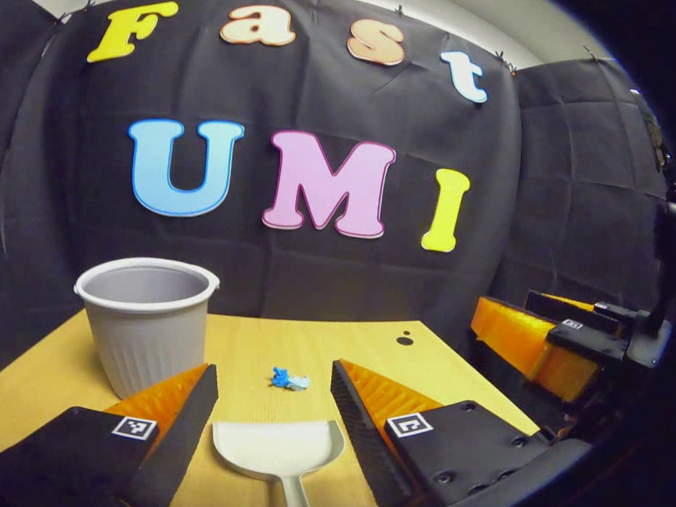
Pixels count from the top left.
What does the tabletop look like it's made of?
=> It seems to be made of light-coloured wood.
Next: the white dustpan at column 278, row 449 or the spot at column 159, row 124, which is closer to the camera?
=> white dustpan at column 278, row 449
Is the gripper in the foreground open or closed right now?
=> The gripper is open, with a clear gap between its two fingers.
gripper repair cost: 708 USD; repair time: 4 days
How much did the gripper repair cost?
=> The gripper repair cost 708 USD.
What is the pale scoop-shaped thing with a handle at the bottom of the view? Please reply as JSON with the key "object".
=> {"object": "dustpan"}
